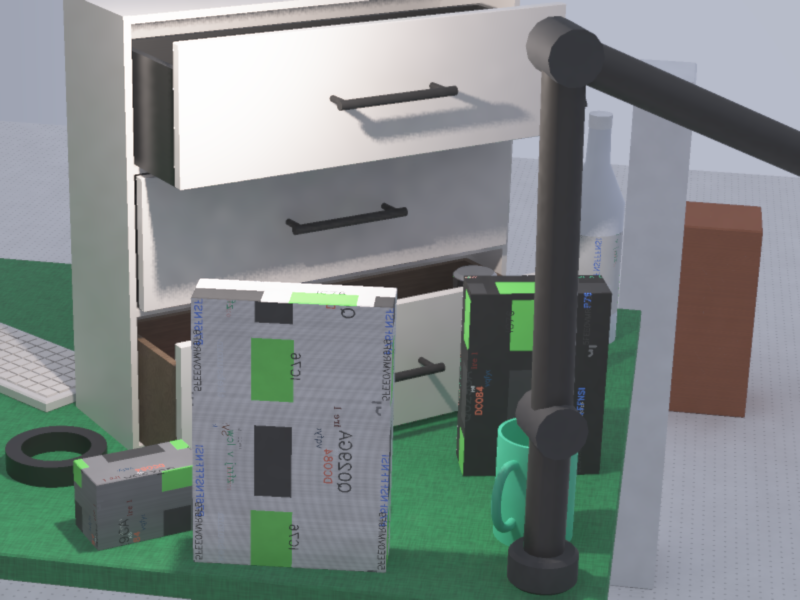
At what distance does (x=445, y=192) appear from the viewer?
87.38 inches

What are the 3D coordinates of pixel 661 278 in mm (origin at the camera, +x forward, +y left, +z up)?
(3548, -491, 40)

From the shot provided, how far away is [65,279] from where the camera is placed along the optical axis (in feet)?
8.65

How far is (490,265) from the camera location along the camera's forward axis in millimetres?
2337

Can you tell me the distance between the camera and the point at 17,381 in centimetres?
224.4

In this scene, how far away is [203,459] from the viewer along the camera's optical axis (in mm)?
1829

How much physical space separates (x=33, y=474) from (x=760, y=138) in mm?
840

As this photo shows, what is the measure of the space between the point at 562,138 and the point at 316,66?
37.9cm

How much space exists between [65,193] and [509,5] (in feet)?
13.63

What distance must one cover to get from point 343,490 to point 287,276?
1.228ft

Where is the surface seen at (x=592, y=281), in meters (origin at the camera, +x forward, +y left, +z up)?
(2.045, -0.209, 0.020)

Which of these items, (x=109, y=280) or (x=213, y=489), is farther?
(x=109, y=280)

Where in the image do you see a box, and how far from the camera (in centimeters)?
(134, 494), 188.4 centimeters

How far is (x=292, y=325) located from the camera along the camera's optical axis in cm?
177.5

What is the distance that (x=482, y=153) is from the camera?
2.23 m

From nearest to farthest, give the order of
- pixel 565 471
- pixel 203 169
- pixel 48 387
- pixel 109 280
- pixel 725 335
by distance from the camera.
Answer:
pixel 565 471 → pixel 203 169 → pixel 109 280 → pixel 48 387 → pixel 725 335

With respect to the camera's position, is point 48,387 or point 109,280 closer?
point 109,280

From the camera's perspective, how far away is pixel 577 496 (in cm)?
203.3
